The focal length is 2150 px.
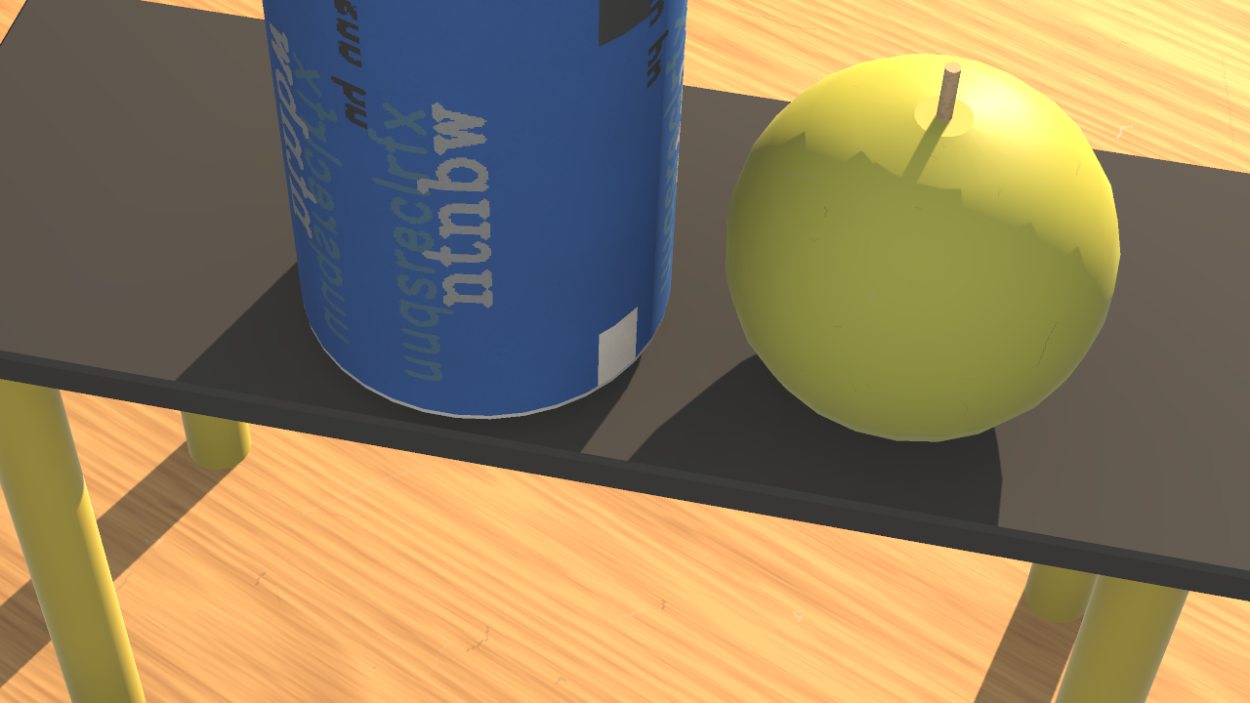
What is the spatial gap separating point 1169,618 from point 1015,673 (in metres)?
0.13

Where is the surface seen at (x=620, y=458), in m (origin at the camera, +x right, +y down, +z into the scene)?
(-0.001, 0.018, 0.365)

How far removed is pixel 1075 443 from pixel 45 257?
0.615ft

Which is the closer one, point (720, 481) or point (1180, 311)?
point (720, 481)

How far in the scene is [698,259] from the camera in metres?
0.40

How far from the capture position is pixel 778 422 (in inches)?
14.61

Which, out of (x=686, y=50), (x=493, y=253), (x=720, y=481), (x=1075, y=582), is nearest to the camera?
(x=493, y=253)

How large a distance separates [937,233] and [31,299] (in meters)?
0.17

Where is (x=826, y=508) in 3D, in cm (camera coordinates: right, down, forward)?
(3.4, 2.6, 36.2)

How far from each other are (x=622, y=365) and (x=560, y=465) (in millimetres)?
20

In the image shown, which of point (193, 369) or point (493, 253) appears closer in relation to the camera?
point (493, 253)

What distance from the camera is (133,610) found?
0.50 meters

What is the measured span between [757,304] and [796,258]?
0.01 m

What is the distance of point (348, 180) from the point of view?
0.33m

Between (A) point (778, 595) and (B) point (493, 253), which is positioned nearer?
(B) point (493, 253)

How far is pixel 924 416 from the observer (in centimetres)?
34.1

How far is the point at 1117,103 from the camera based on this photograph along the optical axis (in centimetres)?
62.6

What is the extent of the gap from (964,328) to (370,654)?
0.706 ft

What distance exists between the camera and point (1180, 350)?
384 mm

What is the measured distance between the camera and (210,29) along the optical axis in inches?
17.06

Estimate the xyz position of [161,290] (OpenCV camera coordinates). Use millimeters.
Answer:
(-83, -11, 387)

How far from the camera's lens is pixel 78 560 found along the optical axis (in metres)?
0.43

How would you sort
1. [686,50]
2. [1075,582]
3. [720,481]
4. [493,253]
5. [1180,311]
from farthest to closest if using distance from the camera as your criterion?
[686,50], [1075,582], [1180,311], [720,481], [493,253]
